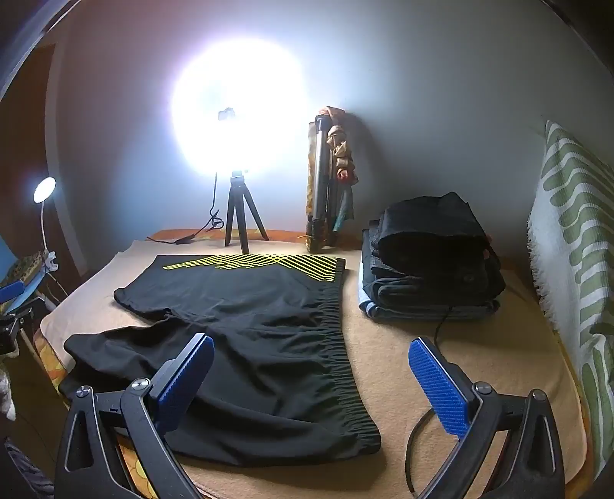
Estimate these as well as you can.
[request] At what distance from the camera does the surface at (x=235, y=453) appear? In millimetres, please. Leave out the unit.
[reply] 169
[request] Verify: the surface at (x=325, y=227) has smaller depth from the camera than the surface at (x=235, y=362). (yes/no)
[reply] No.
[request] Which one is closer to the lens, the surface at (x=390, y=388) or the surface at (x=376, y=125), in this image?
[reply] surface at (x=390, y=388)
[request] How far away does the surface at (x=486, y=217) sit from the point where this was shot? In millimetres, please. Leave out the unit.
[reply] 502
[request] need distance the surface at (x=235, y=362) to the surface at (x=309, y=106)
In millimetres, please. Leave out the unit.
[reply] 554
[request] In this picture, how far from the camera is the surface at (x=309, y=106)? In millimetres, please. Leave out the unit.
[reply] 485
